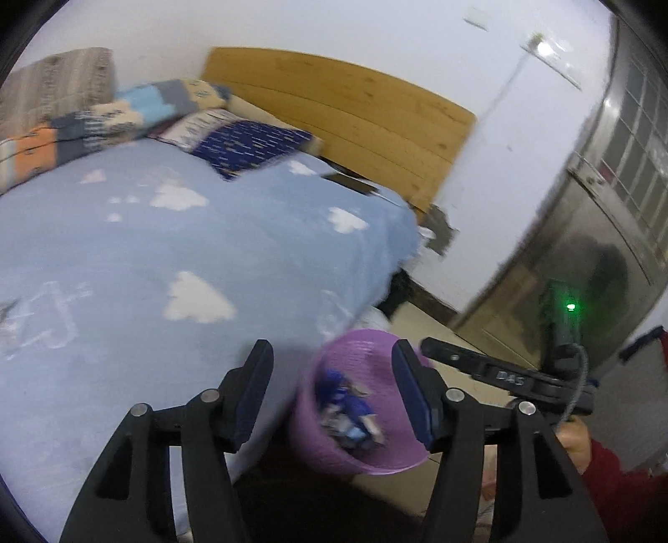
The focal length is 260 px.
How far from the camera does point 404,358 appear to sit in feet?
0.335

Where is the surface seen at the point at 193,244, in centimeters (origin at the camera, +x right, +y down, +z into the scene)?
(-22.8, -5.6, 37.2)

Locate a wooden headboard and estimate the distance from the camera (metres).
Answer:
(355, 109), 0.742 metres

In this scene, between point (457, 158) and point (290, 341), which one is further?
point (457, 158)

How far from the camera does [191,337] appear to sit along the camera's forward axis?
0.264m

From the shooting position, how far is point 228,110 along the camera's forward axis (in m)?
0.787

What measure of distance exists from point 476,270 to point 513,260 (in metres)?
0.157

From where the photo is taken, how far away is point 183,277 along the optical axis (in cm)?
31.9

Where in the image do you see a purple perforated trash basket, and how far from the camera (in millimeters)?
(368,435), 363 millimeters

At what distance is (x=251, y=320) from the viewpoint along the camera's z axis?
320 mm

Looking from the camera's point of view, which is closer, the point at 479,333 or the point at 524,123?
the point at 524,123

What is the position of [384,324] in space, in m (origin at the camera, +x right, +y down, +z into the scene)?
(0.168, 0.149, 0.814)

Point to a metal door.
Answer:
(606, 234)

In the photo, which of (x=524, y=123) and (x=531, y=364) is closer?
(x=524, y=123)

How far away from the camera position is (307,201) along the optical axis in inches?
23.38

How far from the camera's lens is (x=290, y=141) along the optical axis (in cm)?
72.6

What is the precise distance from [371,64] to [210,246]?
83.0 cm

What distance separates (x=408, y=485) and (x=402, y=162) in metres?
0.963

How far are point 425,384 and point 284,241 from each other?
1.344 ft

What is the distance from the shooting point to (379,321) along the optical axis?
0.806 meters

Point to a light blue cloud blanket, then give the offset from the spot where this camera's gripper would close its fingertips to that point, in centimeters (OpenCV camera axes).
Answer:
(167, 259), offset (-24.9, -6.4, 19.8)
